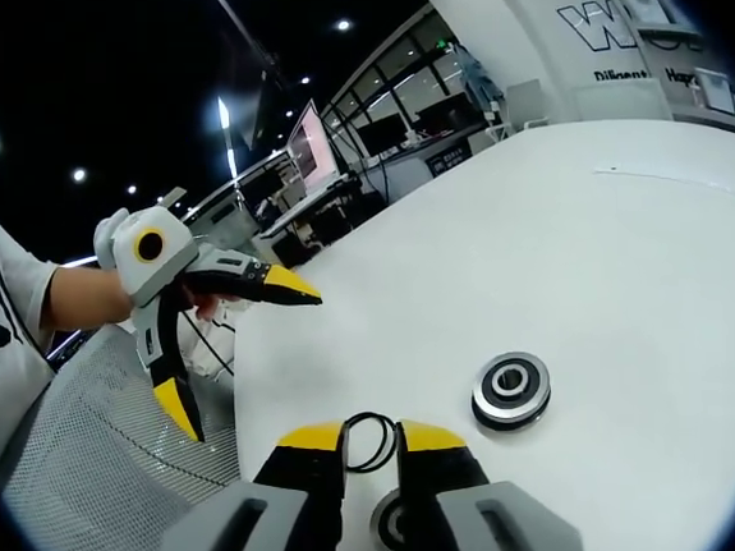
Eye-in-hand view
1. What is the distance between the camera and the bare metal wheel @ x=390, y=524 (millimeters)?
~80 mm
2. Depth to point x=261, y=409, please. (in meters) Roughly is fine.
~0.23 m
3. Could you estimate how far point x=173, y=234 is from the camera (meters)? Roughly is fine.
~0.18 m
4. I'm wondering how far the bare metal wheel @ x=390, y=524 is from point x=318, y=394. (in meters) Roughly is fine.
~0.14 m
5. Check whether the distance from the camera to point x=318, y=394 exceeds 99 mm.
yes
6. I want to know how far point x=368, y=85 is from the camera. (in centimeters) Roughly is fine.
~350 cm
